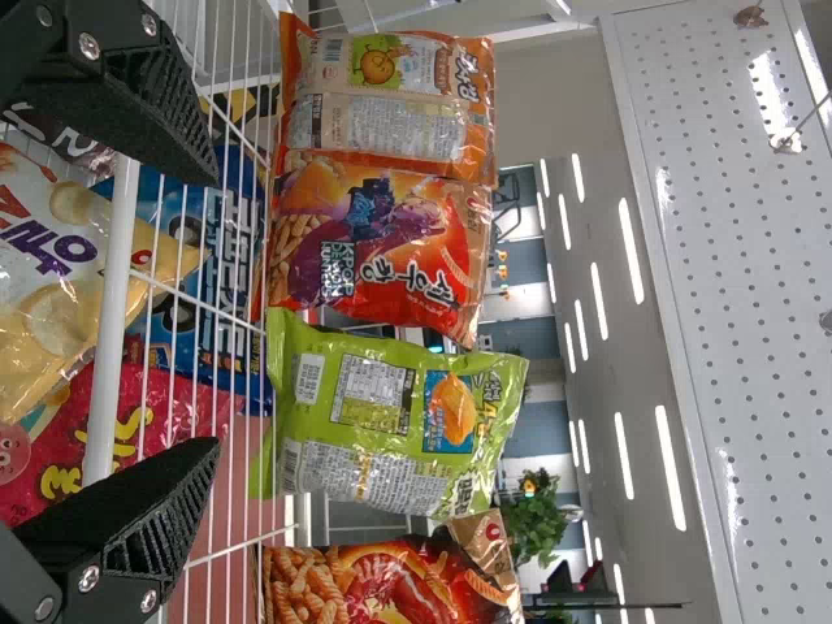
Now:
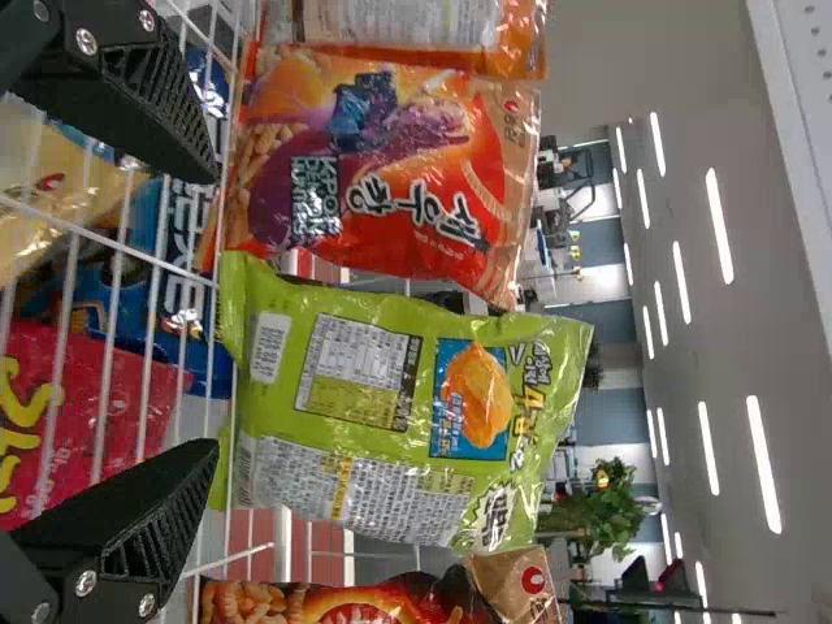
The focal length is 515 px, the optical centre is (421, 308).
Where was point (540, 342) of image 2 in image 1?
[493, 371]
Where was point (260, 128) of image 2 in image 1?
[294, 217]
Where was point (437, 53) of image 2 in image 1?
[418, 162]
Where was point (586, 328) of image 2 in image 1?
[524, 361]
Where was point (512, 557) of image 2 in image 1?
[478, 517]
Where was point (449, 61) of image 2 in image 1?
[427, 168]
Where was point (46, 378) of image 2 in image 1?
[136, 404]
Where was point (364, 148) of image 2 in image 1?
[374, 237]
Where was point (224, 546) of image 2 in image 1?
[271, 524]
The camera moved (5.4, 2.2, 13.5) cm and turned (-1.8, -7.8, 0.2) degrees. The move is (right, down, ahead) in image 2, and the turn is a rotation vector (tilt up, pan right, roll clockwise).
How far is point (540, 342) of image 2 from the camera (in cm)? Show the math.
Same point in image 1: (493, 371)
Lens distortion: small
With the camera's turn undone = (493, 371) rotated by (1.8, 7.8, -0.2) degrees = (566, 356)
Shift in x = 566 − 540 = 26 px
Pixels from centre = 566 − 421 = 145 px
Depth = (focal length × move right − pixels from centre × move ahead) / shift = (515 × 5.4 − 145 × 13.5) / 26 = (2781 − 1957.5) / 26 = 823.5 / 26 = 31.7 cm
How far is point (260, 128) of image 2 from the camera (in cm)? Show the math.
Same point in image 1: (294, 217)
Lens distortion: small
With the camera's turn undone = (294, 217) rotated by (1.8, 7.8, -0.2) degrees = (366, 203)
Shift in x = 366 − 260 = 106 px
Pixels from centre = 366 − 421 = -55 px
Depth = (focal length × move right − pixels from centre × move ahead) / shift = (515 × 5.4 − (-55) × 13.5) / 106 = (2781 − (-742.5)) / 106 = 3523.5 / 106 = 33.2 cm
